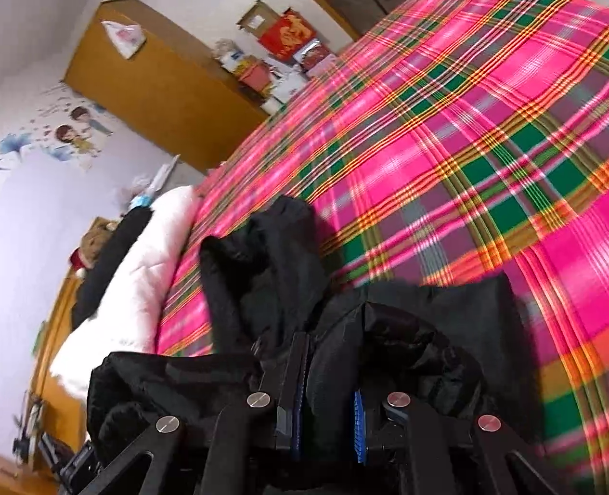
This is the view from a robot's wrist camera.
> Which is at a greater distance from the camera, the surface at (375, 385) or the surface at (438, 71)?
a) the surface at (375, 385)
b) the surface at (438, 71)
b)
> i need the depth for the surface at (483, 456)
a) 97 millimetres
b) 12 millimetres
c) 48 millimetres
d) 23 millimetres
c)
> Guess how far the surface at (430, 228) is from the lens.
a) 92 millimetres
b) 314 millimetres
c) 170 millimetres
b)
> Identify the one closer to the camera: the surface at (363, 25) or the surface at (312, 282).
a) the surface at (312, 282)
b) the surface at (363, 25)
a)
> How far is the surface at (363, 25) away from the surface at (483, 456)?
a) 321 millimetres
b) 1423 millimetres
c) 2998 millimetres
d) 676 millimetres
c)
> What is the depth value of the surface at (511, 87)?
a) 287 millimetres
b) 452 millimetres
a)
